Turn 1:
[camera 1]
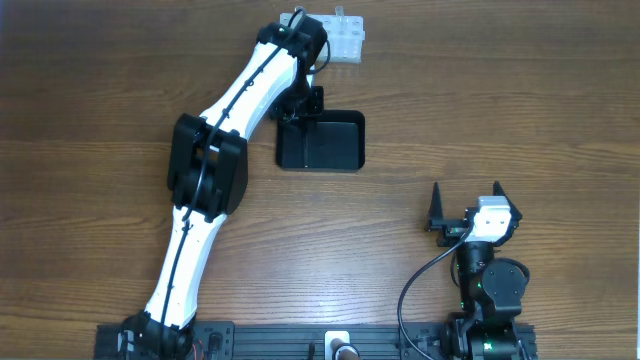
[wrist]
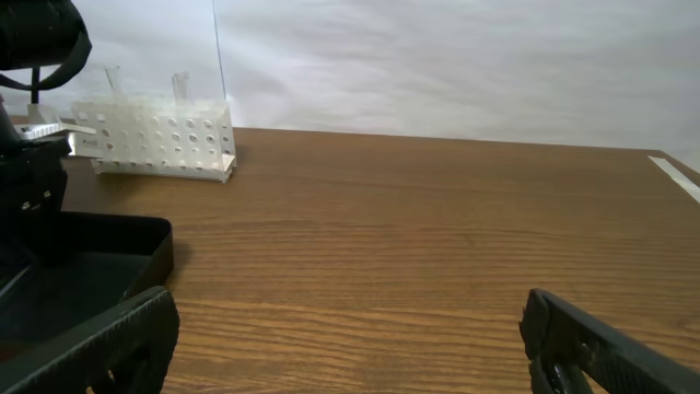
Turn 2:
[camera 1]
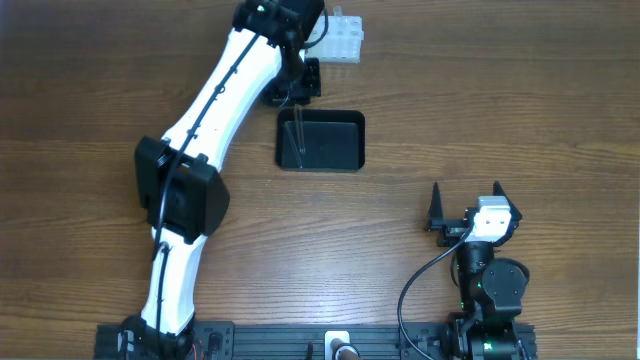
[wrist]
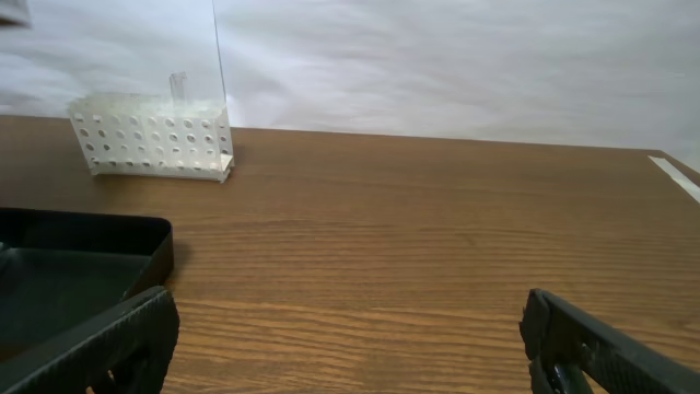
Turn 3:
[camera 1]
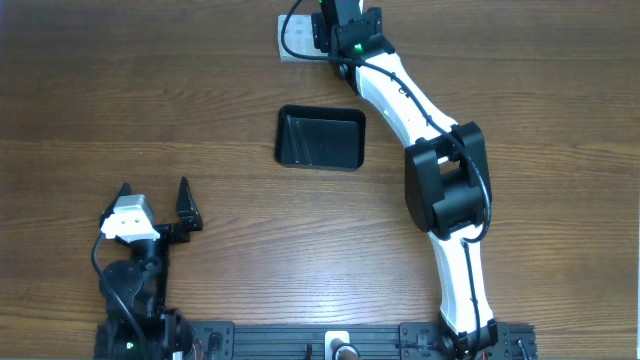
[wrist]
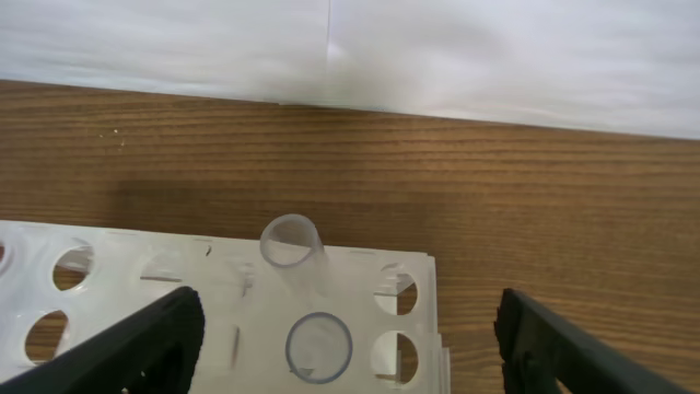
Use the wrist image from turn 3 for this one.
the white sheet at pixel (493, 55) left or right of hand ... right
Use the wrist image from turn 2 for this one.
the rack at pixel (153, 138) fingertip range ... 43.9 centimeters
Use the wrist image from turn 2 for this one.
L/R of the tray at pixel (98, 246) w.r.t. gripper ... left
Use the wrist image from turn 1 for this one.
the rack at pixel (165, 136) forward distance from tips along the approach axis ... 35.2 centimeters
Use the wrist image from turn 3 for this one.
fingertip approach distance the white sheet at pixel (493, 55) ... 18.1 centimeters
